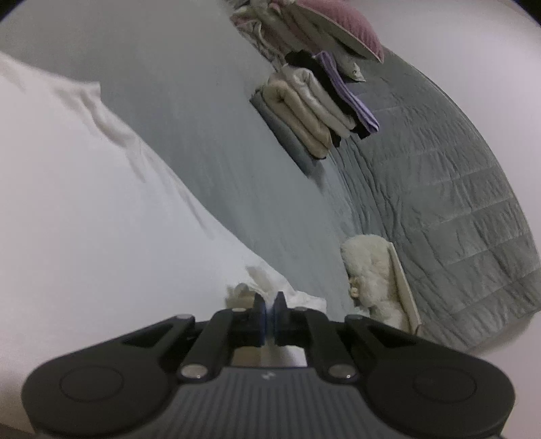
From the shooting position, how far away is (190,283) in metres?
0.154

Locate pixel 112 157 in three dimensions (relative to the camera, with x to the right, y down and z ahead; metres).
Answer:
(-0.099, -0.051, 0.132)

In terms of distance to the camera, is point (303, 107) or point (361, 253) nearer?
point (303, 107)

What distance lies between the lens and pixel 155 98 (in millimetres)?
193

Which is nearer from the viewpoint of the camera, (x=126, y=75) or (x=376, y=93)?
(x=126, y=75)

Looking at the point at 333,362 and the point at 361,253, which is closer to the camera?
the point at 333,362

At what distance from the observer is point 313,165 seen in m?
0.513

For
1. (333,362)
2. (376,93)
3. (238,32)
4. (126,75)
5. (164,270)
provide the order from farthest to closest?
(376,93) > (238,32) > (126,75) > (164,270) > (333,362)

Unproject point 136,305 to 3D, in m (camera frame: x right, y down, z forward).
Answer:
(-0.069, 0.036, 0.115)

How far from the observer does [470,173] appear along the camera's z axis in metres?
0.649

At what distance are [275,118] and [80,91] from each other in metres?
0.375

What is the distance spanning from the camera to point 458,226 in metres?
0.618

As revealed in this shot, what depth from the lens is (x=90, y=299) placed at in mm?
94

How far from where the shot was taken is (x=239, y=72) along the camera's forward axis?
1.471ft

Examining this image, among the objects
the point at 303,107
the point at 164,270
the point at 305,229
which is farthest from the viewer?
the point at 303,107

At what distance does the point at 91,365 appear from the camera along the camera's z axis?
0.052 meters

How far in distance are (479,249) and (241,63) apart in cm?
84.7

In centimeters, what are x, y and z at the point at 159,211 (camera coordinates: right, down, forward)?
(-7.1, -1.7, 15.4)

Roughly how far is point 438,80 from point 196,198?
134.6 cm

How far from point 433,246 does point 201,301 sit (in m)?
0.709

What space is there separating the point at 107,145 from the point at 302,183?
0.386 meters

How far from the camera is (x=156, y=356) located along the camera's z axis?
0.063 m

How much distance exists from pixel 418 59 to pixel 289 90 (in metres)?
1.204
